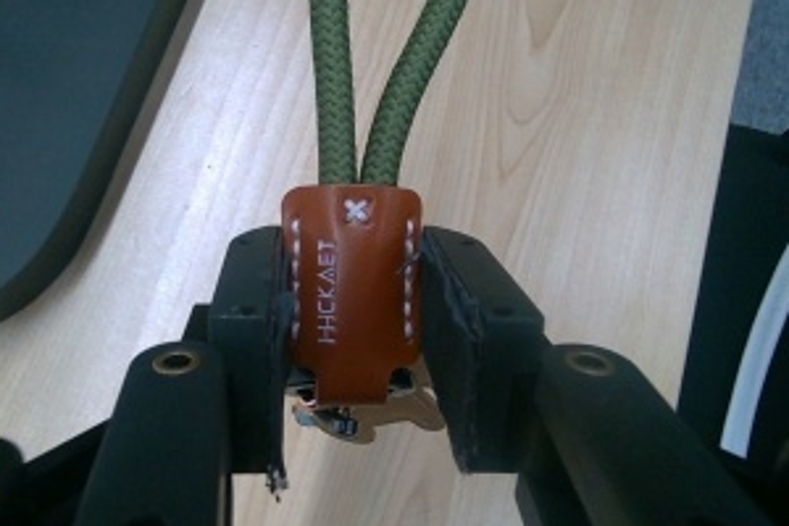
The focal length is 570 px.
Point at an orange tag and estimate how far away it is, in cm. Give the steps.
Position in the image: (351, 224)
Edges: (351, 185), (351, 403)
Span in the image = 403 - 185 = 218 px
True span ~ 3.9 cm
Distance = focal length * true span / span in the image = 570 * 3.9 / 218 = 10.2 cm
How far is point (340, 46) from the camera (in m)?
0.109
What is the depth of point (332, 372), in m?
0.103
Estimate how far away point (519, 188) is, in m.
0.262
